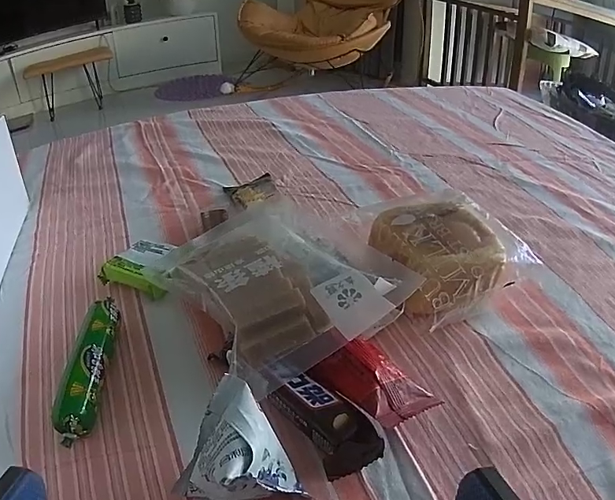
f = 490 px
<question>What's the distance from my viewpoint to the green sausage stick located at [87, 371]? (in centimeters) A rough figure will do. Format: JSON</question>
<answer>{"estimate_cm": 23}</answer>
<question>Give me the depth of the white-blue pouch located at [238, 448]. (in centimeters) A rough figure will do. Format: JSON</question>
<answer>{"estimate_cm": 17}</answer>
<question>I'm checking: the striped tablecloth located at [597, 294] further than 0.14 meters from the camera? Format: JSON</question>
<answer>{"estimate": true}</answer>
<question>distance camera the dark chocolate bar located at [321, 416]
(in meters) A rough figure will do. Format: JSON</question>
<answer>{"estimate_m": 0.21}</answer>
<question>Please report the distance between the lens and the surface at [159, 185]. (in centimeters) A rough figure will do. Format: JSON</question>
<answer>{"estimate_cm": 44}</answer>
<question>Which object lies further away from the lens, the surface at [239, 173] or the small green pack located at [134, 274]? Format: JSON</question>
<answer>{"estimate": "surface at [239, 173]"}</answer>
